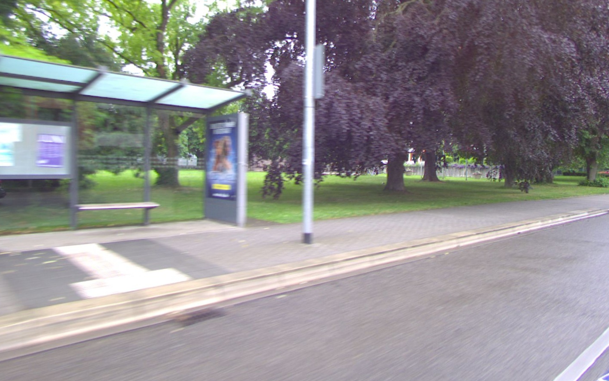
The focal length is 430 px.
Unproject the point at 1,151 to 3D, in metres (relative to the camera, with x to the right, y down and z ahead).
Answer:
(-5.29, -0.64, 6.99)

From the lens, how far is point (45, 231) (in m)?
7.53

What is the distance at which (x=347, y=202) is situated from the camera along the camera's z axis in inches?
592

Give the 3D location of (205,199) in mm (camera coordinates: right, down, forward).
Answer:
(-2344, 202, 9892)

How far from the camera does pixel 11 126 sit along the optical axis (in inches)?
278

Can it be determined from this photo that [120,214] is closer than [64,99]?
No

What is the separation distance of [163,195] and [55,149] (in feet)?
29.5

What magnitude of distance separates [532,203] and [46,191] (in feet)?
57.3

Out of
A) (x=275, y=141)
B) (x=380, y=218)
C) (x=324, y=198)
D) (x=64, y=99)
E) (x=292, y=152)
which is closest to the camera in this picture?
(x=64, y=99)

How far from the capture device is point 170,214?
34.6 ft

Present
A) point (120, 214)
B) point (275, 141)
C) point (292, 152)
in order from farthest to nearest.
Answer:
point (275, 141)
point (292, 152)
point (120, 214)

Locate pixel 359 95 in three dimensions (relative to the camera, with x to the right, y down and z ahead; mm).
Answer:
(1662, -2785, 13084)

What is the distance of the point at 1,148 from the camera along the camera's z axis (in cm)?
698

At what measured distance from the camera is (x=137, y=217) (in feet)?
31.8

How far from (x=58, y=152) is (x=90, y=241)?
6.72 ft

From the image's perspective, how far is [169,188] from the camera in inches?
732

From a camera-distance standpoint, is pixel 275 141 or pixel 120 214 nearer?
pixel 120 214

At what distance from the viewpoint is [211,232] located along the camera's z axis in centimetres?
808

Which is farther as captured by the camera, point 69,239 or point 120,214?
point 120,214

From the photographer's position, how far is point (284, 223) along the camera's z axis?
968 cm

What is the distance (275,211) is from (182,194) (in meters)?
7.02

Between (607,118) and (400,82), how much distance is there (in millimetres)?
11636

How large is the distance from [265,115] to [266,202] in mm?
2869
